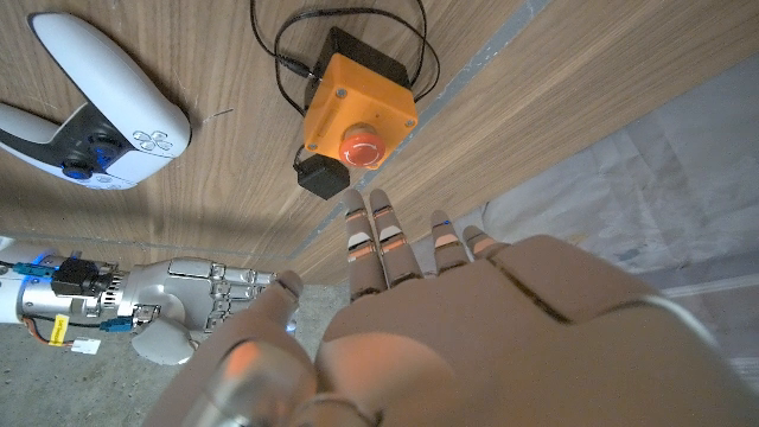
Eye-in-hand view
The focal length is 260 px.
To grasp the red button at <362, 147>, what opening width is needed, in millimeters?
Probably around 39 millimeters.

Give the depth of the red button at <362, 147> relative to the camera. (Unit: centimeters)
I'd say 22.4 centimeters.

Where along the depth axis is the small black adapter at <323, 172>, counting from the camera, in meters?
About 0.330 meters.

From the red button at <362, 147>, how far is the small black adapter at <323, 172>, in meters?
Approximately 0.118 meters.

